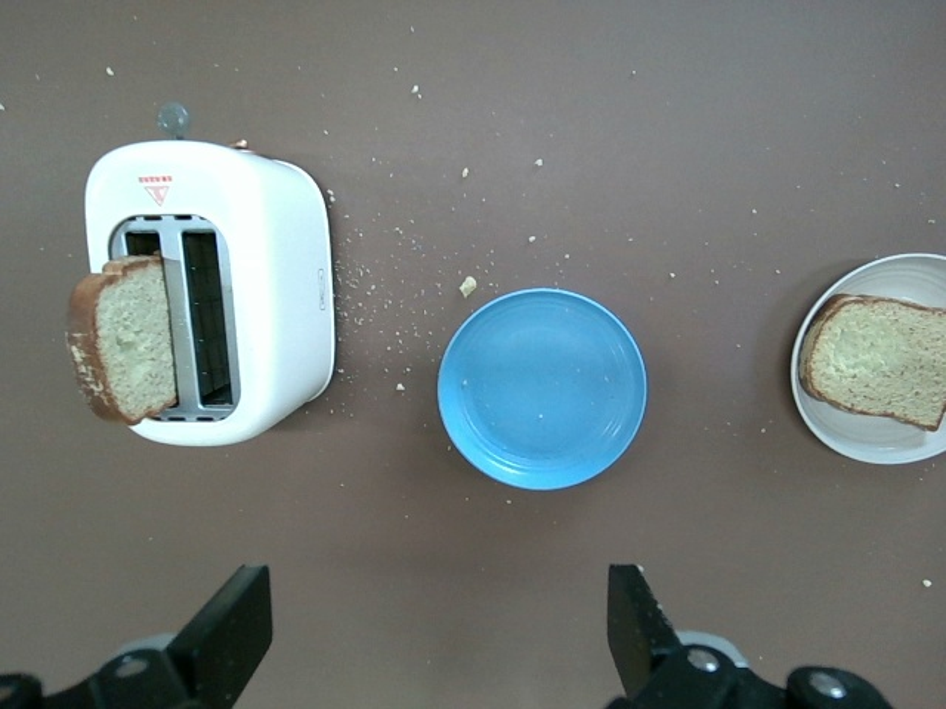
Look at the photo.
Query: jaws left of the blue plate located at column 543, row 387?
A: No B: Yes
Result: B
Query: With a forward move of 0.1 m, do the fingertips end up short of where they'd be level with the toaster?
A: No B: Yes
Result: B
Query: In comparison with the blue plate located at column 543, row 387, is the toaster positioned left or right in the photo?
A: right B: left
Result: B
